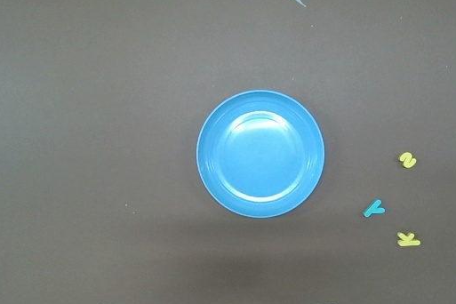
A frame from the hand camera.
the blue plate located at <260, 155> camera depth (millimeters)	551
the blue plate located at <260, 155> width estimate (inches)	8
